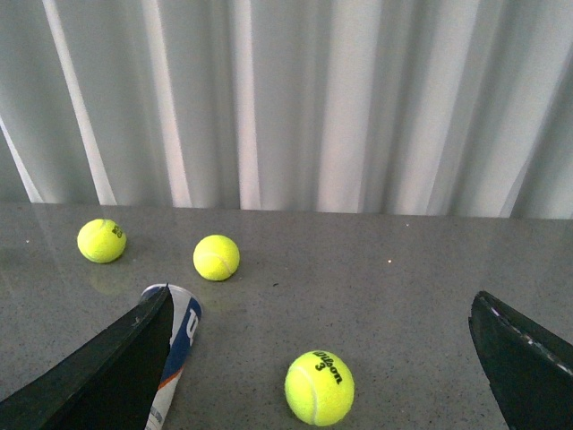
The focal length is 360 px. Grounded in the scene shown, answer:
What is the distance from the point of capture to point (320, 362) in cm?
34.5

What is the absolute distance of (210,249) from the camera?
0.51m

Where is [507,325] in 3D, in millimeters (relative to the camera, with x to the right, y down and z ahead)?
(52, 25, 83)

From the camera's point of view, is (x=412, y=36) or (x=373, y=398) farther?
(x=412, y=36)

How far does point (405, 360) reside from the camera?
41.6 centimetres

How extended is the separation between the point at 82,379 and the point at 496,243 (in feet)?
2.33

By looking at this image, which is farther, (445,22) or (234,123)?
(234,123)

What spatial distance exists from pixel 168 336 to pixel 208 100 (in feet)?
2.00

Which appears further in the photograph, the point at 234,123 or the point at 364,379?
the point at 234,123

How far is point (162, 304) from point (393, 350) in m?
0.40

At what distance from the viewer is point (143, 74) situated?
628 mm

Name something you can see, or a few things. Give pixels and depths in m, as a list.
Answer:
- ball [319, 387]: 0.325 m
- can [180, 336]: 0.396 m

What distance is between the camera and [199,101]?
0.64m

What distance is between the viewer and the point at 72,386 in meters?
0.06

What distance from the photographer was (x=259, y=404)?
0.37m

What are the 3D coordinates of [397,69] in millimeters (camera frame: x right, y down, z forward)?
(191, -257, 609)

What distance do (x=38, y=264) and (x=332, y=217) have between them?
51.4 cm

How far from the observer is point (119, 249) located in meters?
0.56
